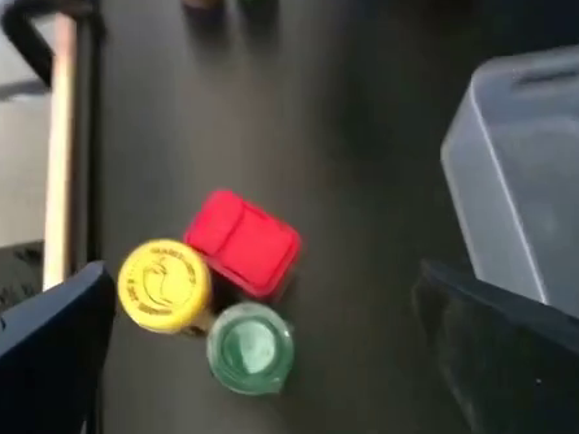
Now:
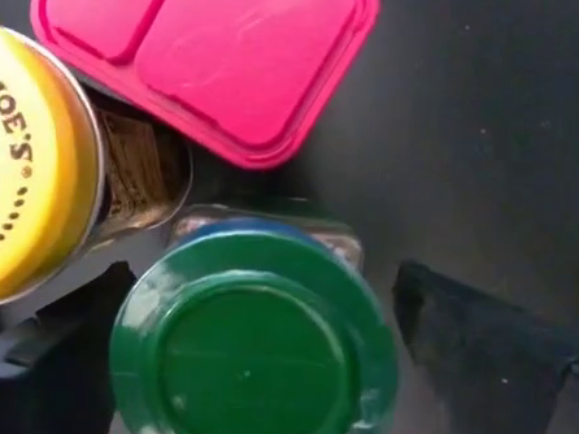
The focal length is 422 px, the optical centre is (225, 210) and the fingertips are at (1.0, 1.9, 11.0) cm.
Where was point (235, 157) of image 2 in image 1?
[251, 291]
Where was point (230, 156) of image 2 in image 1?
[249, 290]
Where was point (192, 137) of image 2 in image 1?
[236, 283]
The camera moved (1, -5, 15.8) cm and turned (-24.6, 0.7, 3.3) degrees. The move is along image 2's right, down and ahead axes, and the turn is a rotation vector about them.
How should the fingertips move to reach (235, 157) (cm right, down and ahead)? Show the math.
Match in image 1: (251, 291)
Lens distortion: small
Without the rotation = (251, 291) rotated by (24.6, -0.7, -3.3) degrees = (245, 105)
Disparity in y = 105 − 157 = -52 px
Pixels from centre = 105 − 210 = -105 px
Depth = (focal length × move down − pixels from centre × move ahead) / disparity = (422 × (-5) − (-105) × 15.8) / (-52) = (-2110 − (-1659)) / (-52) = -451 / (-52) = 8.7 cm
Right of the camera = (x − centre x) × depth / focal length = (235 − 225) × 8.7 / 422 = 0.2 cm
Down from the camera = (y − centre y) × depth / focal length = (157 − 210) × 8.7 / 422 = -1.1 cm
From the fingertips = (right, down, depth) − fingertips = (0.2, -1.1, 8.7) − (1.0, 1.9, 11.0) = (-0.8, -3.0, -2.3) cm
Between the fingers? no
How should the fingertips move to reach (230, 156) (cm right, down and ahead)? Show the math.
Match in image 1: (249, 290)
Lens distortion: small
Without the rotation = (249, 290) rotated by (24.6, -0.7, -3.3) degrees = (243, 105)
Disparity in y = 105 − 156 = -51 px
Pixels from centre = 105 − 210 = -105 px
Depth = (focal length × move down − pixels from centre × move ahead) / disparity = (422 × (-5) − (-105) × 15.8) / (-51) = (-2110 − (-1659)) / (-51) = -451 / (-51) = 8.8 cm
Right of the camera = (x − centre x) × depth / focal length = (230 − 225) × 8.8 / 422 = 0.1 cm
Down from the camera = (y − centre y) × depth / focal length = (156 − 210) × 8.8 / 422 = -1.1 cm
From the fingertips = (right, down, depth) − fingertips = (0.1, -1.1, 8.8) − (1.0, 1.9, 11.0) = (-0.9, -3.0, -2.2) cm
Between the fingers? no
